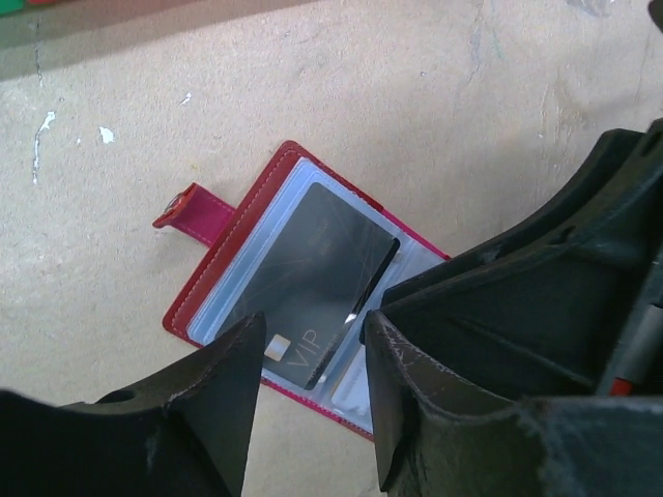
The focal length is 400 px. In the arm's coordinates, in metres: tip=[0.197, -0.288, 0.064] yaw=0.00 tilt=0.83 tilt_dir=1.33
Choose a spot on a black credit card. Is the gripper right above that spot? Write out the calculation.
Black credit card: at (321, 269)
Where the gripper would land: (295, 303)
Gap right in the image ≈ 0.012 m
Gap up in the image ≈ 0.016 m
Image right, in the arm's axes = (cos(yaw), sin(yaw)) = (cos(0.00), sin(0.00)) = (1.000, 0.000)
Image up, in the arm's axes = (-sin(yaw), cos(yaw)) = (0.000, 1.000)
Move = gap right × image right + gap up × image up = 0.012 × (1.000, 0.000) + 0.016 × (0.000, 1.000) = (0.012, 0.016) m
Target = tip + move = (0.197, -0.288) + (0.012, 0.016) = (0.209, -0.272) m
Distance to move = √(0.012² + 0.016²) = 0.02000 m
Lined up (within 0.02 m)? 0.02000 ≥ 0.02, so no
